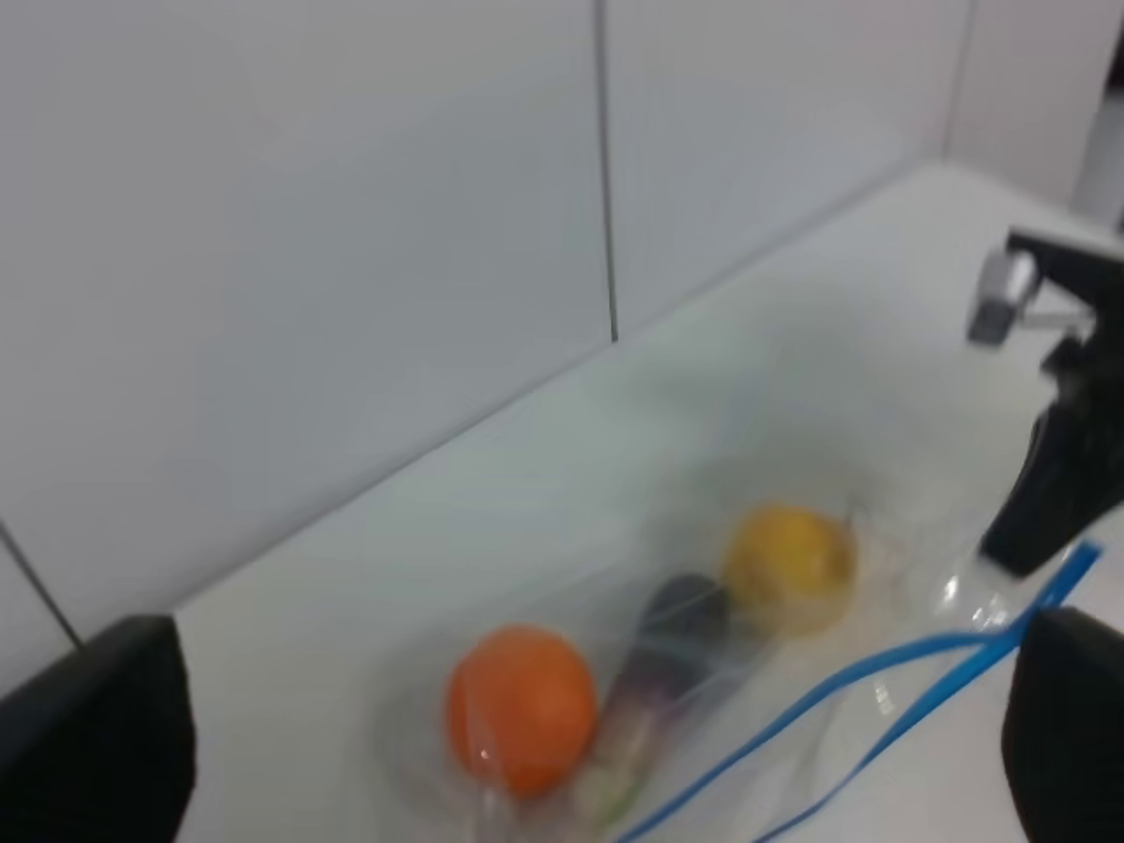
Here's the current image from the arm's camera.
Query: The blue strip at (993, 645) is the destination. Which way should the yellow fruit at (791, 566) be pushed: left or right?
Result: Right
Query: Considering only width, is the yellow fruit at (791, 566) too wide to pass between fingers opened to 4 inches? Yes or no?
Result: No
